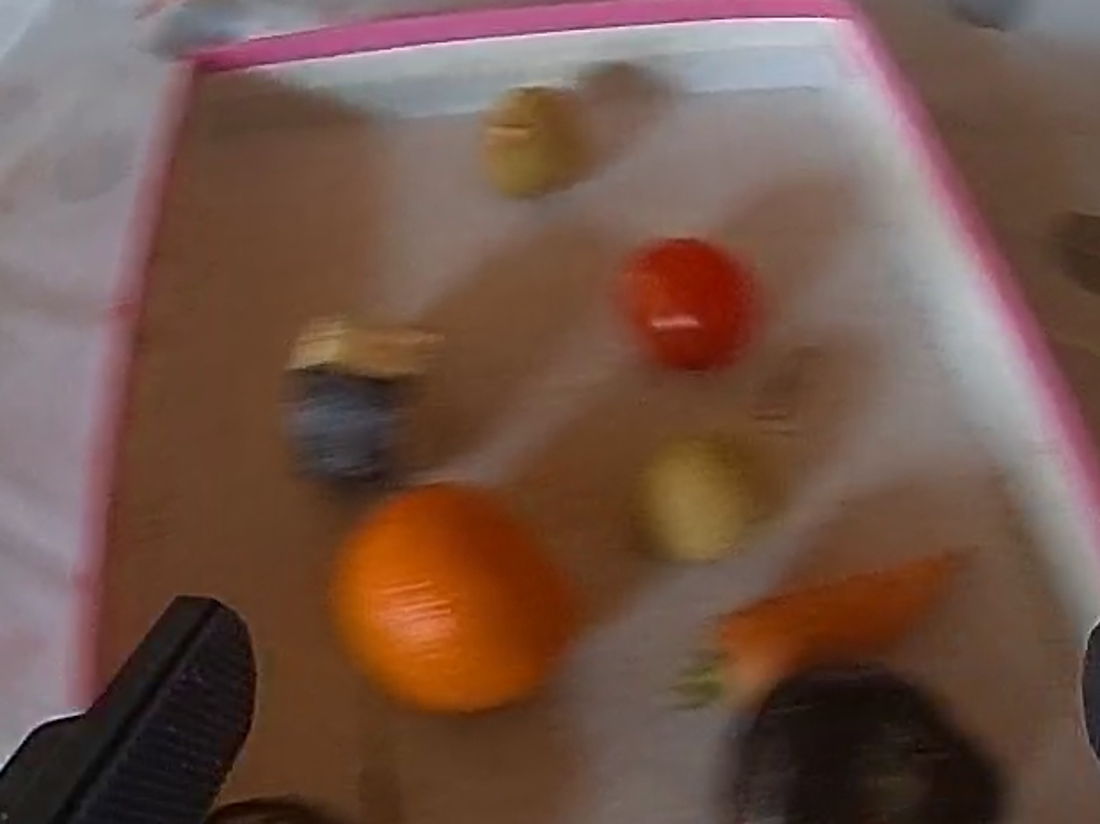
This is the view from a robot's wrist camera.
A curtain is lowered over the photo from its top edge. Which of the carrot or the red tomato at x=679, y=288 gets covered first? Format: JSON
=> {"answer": "the red tomato"}
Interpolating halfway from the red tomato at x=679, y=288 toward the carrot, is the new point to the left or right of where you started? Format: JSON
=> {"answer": "right"}
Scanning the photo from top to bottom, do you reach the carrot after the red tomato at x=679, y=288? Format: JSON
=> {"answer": "yes"}
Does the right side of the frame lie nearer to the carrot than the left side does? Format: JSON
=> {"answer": "yes"}
